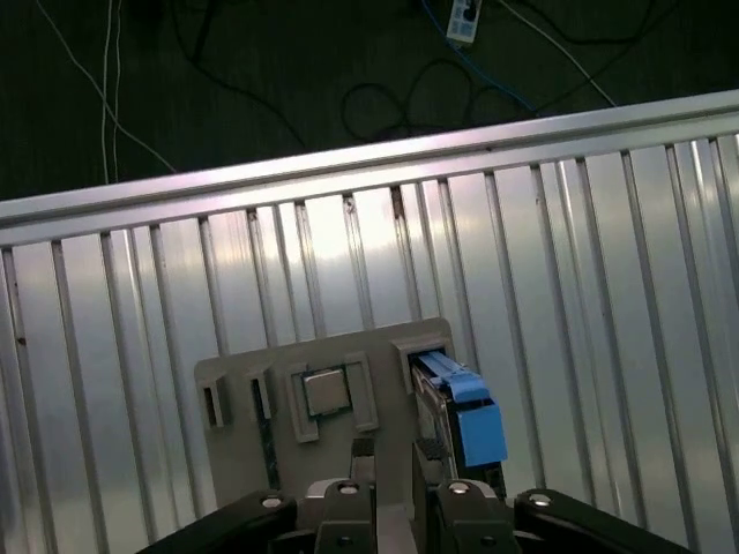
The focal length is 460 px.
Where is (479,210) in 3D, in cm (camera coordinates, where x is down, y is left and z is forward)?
(-6.0, -9.4, 38.3)

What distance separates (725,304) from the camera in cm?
38.8

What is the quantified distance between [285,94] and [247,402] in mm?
1051

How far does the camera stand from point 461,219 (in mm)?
382

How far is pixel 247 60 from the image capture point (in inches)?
47.81

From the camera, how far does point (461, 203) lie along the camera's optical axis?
383 millimetres

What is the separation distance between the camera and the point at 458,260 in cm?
38.5

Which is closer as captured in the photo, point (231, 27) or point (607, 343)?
point (607, 343)

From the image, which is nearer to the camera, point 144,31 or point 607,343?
point 607,343

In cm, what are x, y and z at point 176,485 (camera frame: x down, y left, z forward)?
(16.4, 15.4, 36.7)

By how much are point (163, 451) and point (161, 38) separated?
121.5 cm

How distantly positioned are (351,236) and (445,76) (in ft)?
3.349

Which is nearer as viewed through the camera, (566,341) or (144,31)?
(566,341)

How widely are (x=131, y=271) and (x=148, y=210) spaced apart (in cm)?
5.2

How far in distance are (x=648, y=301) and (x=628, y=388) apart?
0.076 metres

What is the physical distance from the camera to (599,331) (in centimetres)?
38.4

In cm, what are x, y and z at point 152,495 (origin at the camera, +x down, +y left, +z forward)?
(17.2, 17.3, 36.6)

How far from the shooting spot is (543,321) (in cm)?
38.2

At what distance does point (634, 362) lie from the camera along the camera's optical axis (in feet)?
1.259

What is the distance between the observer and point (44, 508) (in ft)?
1.192

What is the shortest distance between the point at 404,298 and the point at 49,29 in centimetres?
139.2
